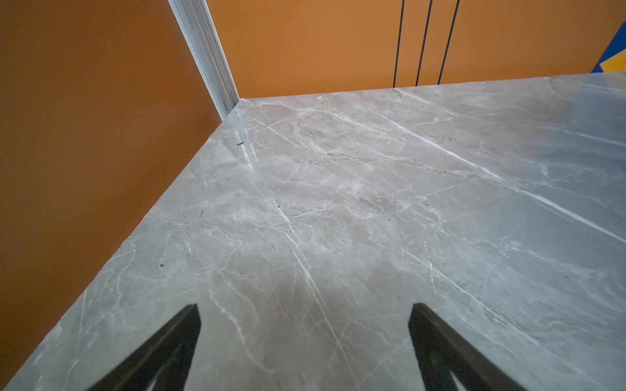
The point at [109, 340] — depth? Reply in plain English.
The camera sees the point at [109, 340] at a depth of 17.7 centimetres.
Length of the straight line joining the point at [463, 72] and the point at [456, 247]? Reply in plain English.
A string stretched from the point at [463, 72] to the point at [456, 247] would measure 33.0 centimetres.
Please compare the point at [154, 213] and the point at [230, 340] and say which is nearer to the camera. Reply in plain English.
Of the point at [154, 213] and the point at [230, 340], the one in front from the camera's view is the point at [230, 340].
How far away does the point at [463, 72] sit from the point where this was shot? Reply in plain English.
The camera sees the point at [463, 72] at a depth of 36.9 centimetres.
Tell me the distance from the camera to the point at [456, 247]. Reply in plain English.
Along the camera's viewing axis, the point at [456, 247] is 18.0 centimetres out.
I'm trying to tell which is farther from the camera, the point at [239, 50] or the point at [424, 369]. Reply in plain English.
Of the point at [239, 50] and the point at [424, 369], the camera is farther from the point at [239, 50].
